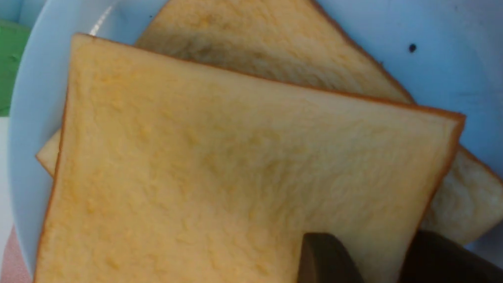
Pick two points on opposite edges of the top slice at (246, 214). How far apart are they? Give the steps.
True size ≈ 10.5 cm
Endpoints: (54, 181), (410, 243)
Size in pixels = √((410 - 54)² + (243 - 181)²) = 361 px
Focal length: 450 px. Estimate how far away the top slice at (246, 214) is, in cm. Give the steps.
Depth = focal length · true size / size in pixels = 450 · 10.5 / 361 = 13.1 cm
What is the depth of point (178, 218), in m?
0.13
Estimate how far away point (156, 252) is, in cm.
13.4
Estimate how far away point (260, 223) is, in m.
0.12
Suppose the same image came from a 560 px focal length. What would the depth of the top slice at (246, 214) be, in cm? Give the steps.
Depth = focal length · true size / size in pixels = 560 · 10.5 / 361 = 16.3 cm
